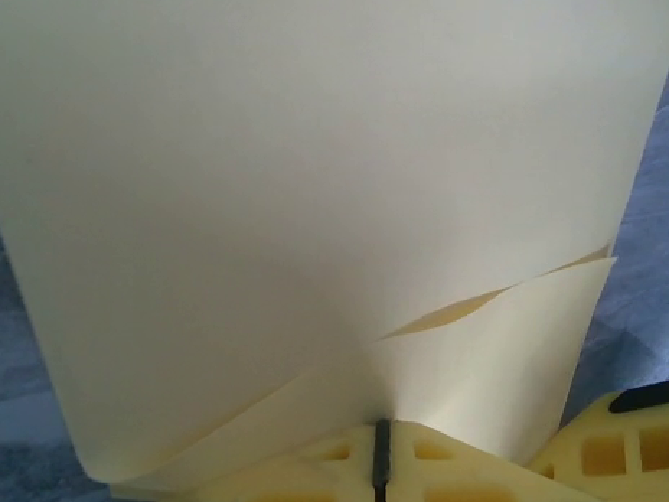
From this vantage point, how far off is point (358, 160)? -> 6.8 cm
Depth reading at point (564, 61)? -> 8.2 cm
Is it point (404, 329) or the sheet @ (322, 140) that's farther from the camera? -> point (404, 329)
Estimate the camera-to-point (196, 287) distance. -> 6.2 cm
